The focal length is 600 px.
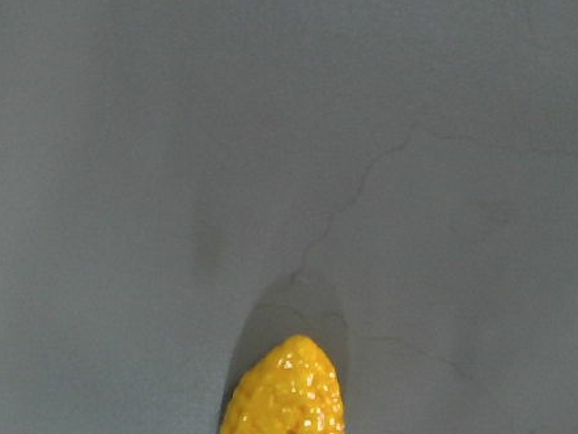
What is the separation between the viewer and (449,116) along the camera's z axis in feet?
0.601

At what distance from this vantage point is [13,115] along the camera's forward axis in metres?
0.184

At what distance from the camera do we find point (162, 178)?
0.188 metres

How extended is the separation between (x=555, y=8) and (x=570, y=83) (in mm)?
22

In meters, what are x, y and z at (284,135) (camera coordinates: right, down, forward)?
(-0.001, -0.025, 0.185)

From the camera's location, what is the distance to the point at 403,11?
0.580 feet

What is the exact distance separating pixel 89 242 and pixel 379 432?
116mm

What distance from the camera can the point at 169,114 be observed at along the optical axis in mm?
184

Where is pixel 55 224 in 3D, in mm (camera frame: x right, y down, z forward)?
(-75, 2, 192)

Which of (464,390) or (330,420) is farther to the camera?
(464,390)

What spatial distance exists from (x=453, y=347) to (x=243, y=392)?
0.071 m

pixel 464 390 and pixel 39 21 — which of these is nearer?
pixel 39 21

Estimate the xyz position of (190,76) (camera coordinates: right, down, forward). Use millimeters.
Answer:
(-30, -42, 181)

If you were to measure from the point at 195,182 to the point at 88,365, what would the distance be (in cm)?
7.4

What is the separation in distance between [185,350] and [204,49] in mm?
98

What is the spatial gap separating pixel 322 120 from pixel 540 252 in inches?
3.18

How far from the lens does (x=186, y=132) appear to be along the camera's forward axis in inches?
7.28

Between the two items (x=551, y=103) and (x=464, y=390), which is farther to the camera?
(x=464, y=390)

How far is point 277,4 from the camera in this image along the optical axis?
177 millimetres

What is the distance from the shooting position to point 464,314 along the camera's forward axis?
0.197m

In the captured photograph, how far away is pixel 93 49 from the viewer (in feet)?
0.590
